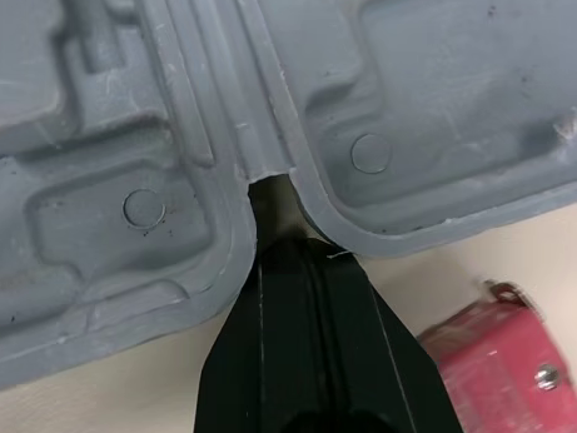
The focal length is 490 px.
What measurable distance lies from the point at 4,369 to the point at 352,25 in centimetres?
9.0

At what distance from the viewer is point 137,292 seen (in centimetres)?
8.2

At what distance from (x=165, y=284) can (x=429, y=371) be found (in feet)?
0.142

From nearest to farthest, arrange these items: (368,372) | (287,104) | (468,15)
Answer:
(368,372)
(287,104)
(468,15)

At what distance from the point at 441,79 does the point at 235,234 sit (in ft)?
0.193

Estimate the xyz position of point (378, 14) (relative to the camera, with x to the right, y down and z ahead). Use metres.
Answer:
(0.019, -0.042, 0.103)

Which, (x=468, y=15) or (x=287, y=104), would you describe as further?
(x=468, y=15)

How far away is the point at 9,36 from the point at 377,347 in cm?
7.7

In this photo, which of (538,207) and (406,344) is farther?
(538,207)

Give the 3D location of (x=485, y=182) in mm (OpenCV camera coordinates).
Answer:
(38, -7, 96)

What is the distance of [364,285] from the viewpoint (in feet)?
0.250

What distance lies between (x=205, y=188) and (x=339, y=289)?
2.7 cm

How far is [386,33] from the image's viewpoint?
0.103 m

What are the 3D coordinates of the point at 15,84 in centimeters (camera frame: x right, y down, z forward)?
(-4.6, -2.2, 7.9)

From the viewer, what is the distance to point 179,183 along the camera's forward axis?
0.090 metres

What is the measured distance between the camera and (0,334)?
81mm

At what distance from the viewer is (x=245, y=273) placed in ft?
0.253

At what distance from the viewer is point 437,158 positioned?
0.337 ft

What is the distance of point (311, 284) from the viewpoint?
74 mm

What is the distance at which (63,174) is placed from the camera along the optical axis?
0.092 m

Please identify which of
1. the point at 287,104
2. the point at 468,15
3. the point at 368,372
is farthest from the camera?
the point at 468,15
